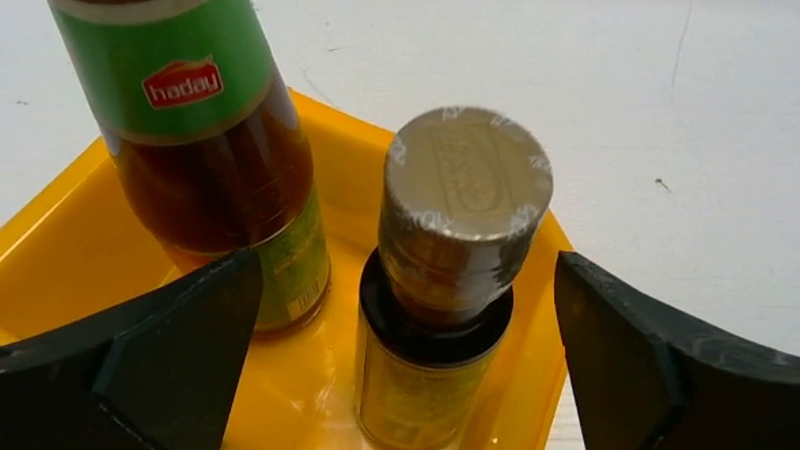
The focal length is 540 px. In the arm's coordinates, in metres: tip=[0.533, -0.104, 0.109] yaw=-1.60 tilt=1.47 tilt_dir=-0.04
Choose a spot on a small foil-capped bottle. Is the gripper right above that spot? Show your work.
Small foil-capped bottle: at (455, 223)
Where the gripper would land: (405, 260)
Error right in the picture ≈ 0.004 m
Error up in the picture ≈ -0.026 m, ignoring height (the point only appears above the landing spot because of the viewpoint)
Picture right, in the arm's axes = (cos(yaw), sin(yaw)) = (cos(-1.60), sin(-1.60)) = (-0.029, -1.000)
Picture up, in the arm's axes = (-sin(yaw), cos(yaw)) = (1.000, -0.029)
Move = error right × picture right + error up × picture up = 0.004 × (-0.029, -1.000) + (-0.026) × (1.000, -0.029) = (-0.026, -0.003) m
Goal = tip + move = (0.533, -0.104) + (-0.026, -0.003) = (0.507, -0.107) m
Distance to move = √((-0.026)² + (-0.003)²) = 0.026 m
Lined up (within 0.02 m)? 0.026 ≥ 0.02, so no
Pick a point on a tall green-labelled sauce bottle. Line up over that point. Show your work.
Tall green-labelled sauce bottle: at (204, 101)
Where the gripper would land: (405, 260)
Error right in the picture ≈ -0.046 m
Error up in the picture ≈ 0.011 m
Picture right, in the arm's axes = (cos(yaw), sin(yaw)) = (cos(-1.60), sin(-1.60)) = (-0.029, -1.000)
Picture up, in the arm's axes = (-sin(yaw), cos(yaw)) = (1.000, -0.029)
Move = error right × picture right + error up × picture up = -0.046 × (-0.029, -1.000) + 0.011 × (1.000, -0.029) = (0.012, 0.046) m
Goal = tip + move = (0.533, -0.104) + (0.012, 0.046) = (0.545, -0.058) m
Distance to move = √(0.012² + 0.046²) = 0.048 m
Already lined up (within 0.02 m)? 0.048 ≥ 0.02, so no
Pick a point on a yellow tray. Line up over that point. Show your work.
Yellow tray: at (82, 264)
Where the gripper would land: (405, 260)
Error right in the picture ≈ -0.107 m
Error up in the picture ≈ 0.011 m
Picture right, in the arm's axes = (cos(yaw), sin(yaw)) = (cos(-1.60), sin(-1.60)) = (-0.029, -1.000)
Picture up, in the arm's axes = (-sin(yaw), cos(yaw)) = (1.000, -0.029)
Move = error right × picture right + error up × picture up = -0.107 × (-0.029, -1.000) + 0.011 × (1.000, -0.029) = (0.014, 0.107) m
Goal = tip + move = (0.533, -0.104) + (0.014, 0.107) = (0.547, 0.003) m
Distance to move = √(0.014² + 0.107²) = 0.108 m
Already lined up (within 0.02 m)? 0.108 ≥ 0.02, so no
